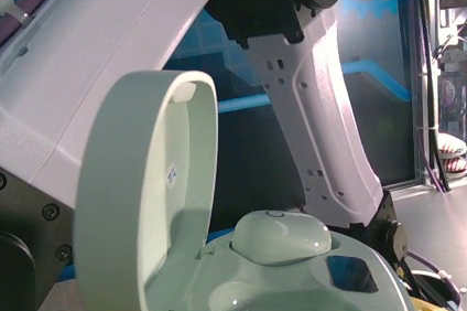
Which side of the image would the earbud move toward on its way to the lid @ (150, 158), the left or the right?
Left
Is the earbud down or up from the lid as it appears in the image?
Down
